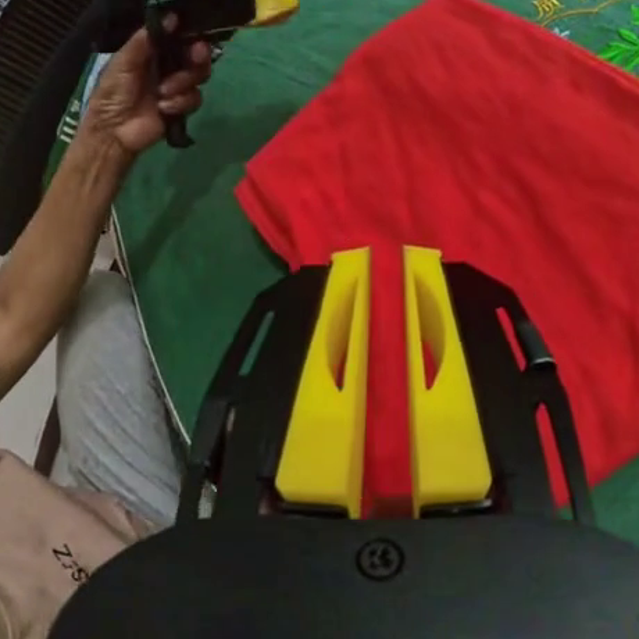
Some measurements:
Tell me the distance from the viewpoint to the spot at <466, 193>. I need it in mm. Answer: That's 208 millimetres.
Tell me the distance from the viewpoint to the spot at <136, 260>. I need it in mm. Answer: That's 483 millimetres.
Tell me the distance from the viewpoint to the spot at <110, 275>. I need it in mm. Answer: That's 473 millimetres.
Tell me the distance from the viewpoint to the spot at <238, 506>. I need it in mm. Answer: That's 65 millimetres.
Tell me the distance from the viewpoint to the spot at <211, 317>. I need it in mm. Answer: That's 351 millimetres.
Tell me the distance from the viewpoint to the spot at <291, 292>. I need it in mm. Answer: That's 105 millimetres.
